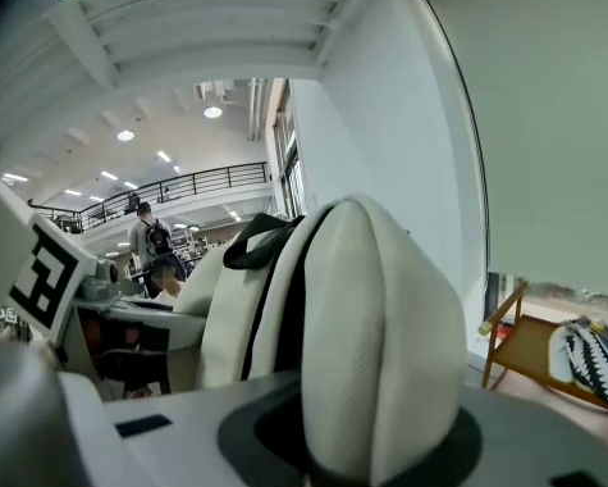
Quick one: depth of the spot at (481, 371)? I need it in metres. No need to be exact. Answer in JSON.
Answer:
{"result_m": 0.57}
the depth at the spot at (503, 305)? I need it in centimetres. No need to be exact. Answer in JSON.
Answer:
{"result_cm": 35}
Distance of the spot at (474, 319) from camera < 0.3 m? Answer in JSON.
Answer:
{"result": false}
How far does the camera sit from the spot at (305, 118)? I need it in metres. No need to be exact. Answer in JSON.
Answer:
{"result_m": 2.43}
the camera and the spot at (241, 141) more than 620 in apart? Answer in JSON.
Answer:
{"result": false}
